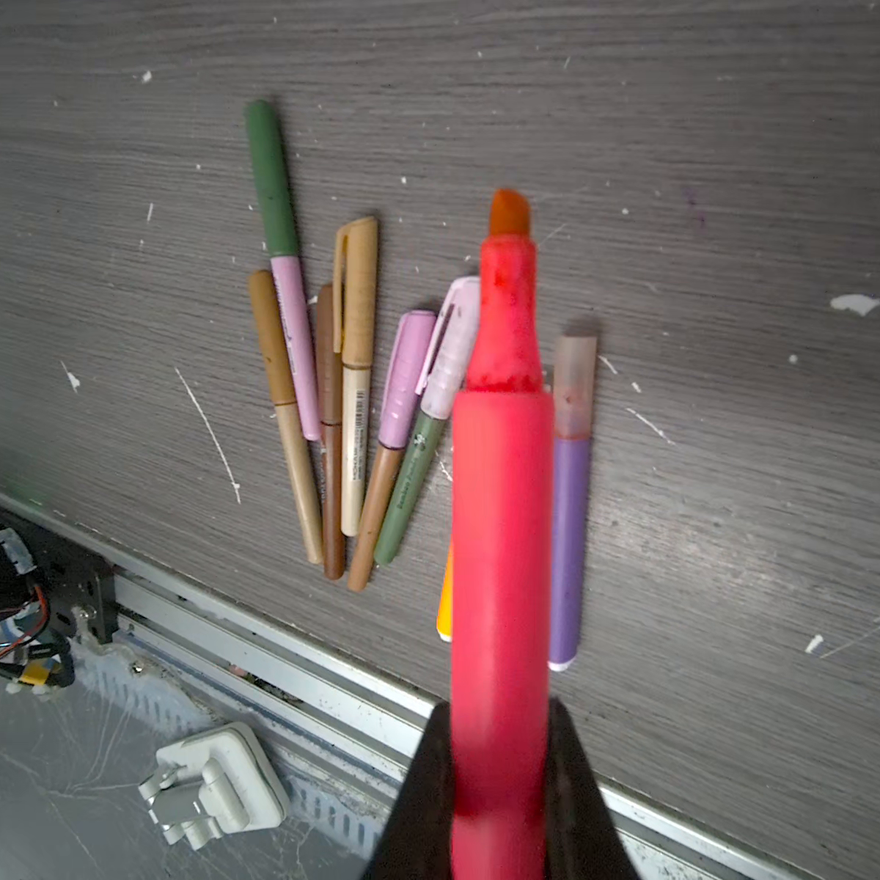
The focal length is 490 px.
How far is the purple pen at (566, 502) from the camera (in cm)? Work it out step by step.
True size ≈ 13.0 cm
Endpoints: (557, 670), (576, 336)
Size in the image = sqrt((576 - 557)^2 + (670 - 336)^2) = 335 px
Depth = focal length * true size / size in the image = 490 * 13.0 / 335 = 19.0 cm
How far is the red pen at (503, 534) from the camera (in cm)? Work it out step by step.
True size ≈ 1.4 cm
Endpoints: (453, 534), (550, 535)
Size in the image = sqrt((550 - 453)^2 + (535 - 534)^2) = 97 px
Depth = focal length * true size / size in the image = 490 * 1.4 / 97 = 7.1 cm
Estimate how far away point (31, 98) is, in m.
0.269
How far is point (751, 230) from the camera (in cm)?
16.2
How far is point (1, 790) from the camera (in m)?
0.499
